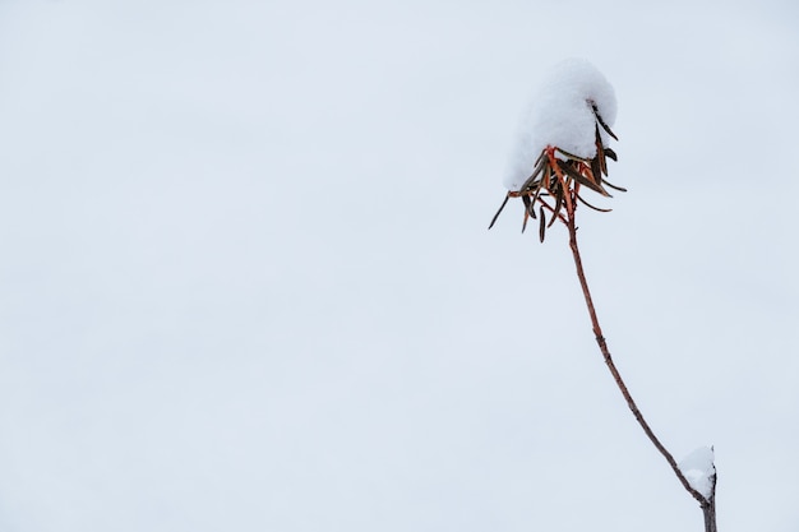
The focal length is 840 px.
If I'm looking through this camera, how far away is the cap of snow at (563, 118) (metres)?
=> Roughly 0.390 m.
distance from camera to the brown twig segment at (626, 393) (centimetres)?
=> Roughly 33.0 cm from the viewpoint.
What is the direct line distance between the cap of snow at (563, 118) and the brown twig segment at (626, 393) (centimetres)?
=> Best guess: 13.4 cm.
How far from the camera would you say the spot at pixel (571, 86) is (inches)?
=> Close to 15.8 in.
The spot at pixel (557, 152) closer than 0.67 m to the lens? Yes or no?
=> yes
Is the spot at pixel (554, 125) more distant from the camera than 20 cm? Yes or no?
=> yes
